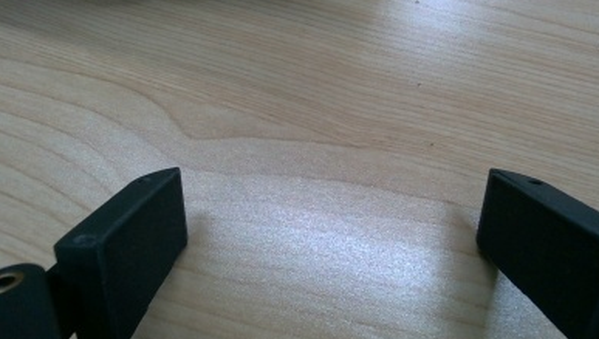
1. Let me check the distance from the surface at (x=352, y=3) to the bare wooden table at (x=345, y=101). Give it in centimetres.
Roughly 5.4 centimeters
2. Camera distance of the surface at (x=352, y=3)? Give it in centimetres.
Roughly 14.7 centimeters
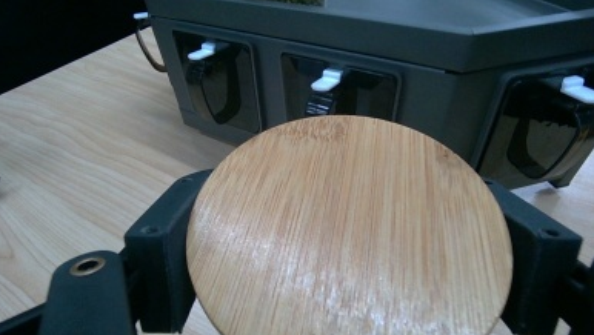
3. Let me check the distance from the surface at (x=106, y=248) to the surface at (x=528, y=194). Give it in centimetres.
Roughly 35.2 centimeters
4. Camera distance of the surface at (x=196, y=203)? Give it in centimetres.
Roughly 7.8 centimeters
